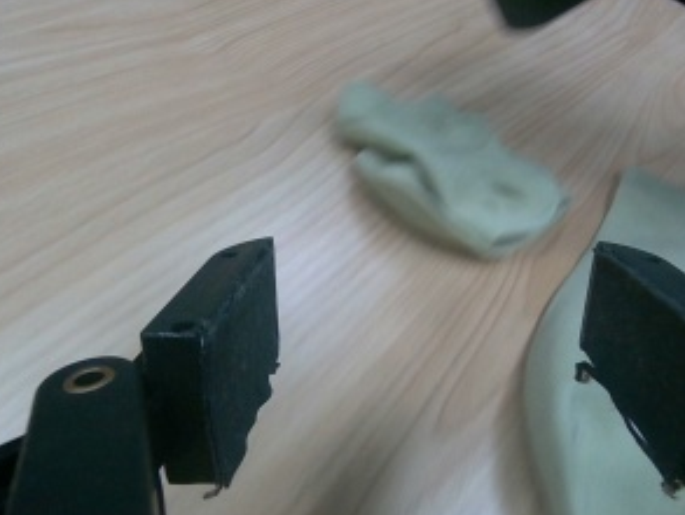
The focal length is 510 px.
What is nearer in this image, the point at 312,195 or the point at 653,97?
the point at 312,195

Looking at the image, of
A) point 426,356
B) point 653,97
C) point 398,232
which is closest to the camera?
point 426,356

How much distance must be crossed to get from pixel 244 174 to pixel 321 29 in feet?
0.38

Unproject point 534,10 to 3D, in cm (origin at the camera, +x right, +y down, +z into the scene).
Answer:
(5.6, -7.2, 14.3)

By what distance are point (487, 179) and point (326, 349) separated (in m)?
0.10

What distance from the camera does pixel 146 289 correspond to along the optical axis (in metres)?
0.16

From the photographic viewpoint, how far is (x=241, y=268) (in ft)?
0.28

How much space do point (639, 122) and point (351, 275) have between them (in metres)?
0.20

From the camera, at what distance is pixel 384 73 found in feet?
0.83

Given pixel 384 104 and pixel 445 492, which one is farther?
pixel 384 104

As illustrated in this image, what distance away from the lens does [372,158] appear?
0.21 meters

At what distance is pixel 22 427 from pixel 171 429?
0.275ft

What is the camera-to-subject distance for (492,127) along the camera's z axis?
0.789 feet

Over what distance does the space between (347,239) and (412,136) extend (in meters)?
0.06

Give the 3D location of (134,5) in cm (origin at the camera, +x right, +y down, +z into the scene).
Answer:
(-9.9, -12.0, 25.1)

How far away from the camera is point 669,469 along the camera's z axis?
0.07 metres

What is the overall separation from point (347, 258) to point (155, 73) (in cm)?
12.0

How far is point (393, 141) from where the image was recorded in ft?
0.68

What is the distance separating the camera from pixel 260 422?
0.461 ft

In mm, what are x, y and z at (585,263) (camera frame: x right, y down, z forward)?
(97, 2, 195)

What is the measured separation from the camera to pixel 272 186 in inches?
7.65

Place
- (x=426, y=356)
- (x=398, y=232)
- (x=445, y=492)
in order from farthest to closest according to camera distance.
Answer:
(x=398, y=232) → (x=426, y=356) → (x=445, y=492)

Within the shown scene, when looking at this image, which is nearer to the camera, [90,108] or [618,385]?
[618,385]
